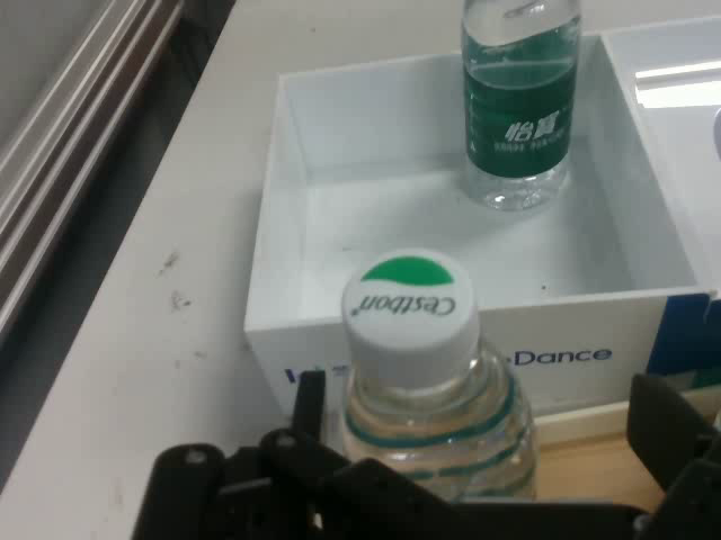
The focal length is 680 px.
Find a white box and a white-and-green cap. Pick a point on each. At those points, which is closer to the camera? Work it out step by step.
White box: pixel (597, 284), depth ≈ 38.3 cm
White-and-green cap: pixel (409, 303), depth ≈ 15.7 cm
Compare the depths: 15.7 < 38.3
Closer to the camera: white-and-green cap
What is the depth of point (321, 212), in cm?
45.7
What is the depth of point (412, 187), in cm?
45.8
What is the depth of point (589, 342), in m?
0.306
